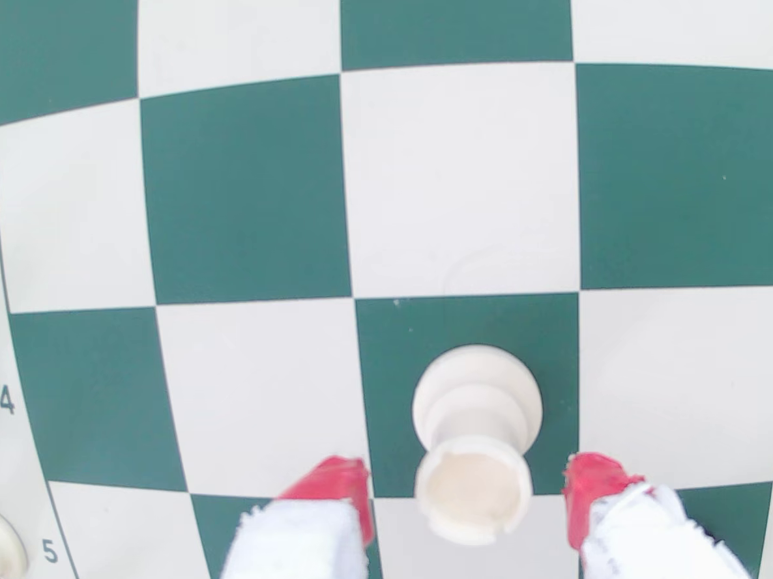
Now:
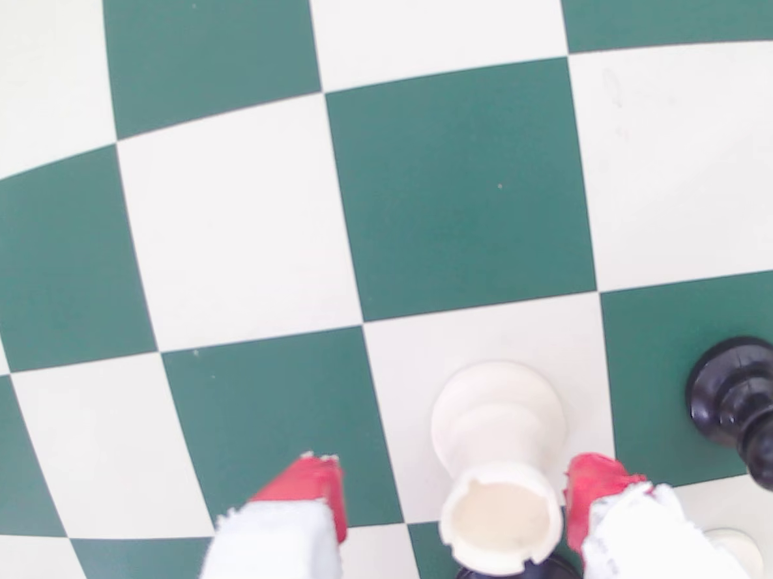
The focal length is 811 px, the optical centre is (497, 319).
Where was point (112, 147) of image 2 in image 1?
[334, 77]
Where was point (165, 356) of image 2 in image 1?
[359, 303]
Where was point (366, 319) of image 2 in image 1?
[583, 287]
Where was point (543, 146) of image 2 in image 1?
[763, 149]
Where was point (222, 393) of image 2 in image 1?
[416, 346]
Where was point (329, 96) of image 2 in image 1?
[579, 67]
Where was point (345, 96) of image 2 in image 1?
[593, 69]
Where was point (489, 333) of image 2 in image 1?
[693, 313]
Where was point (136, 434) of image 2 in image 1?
[303, 383]
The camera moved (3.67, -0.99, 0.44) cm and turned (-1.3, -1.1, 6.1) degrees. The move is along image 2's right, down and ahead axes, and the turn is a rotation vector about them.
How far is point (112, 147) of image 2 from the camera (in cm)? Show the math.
Match in image 1: (334, 77)
Lens distortion: too large to triangulate
Depth ≈ 11.9 cm
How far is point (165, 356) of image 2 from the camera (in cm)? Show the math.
Match in image 1: (359, 303)
Lens distortion: too large to triangulate
Depth ≈ 13.0 cm
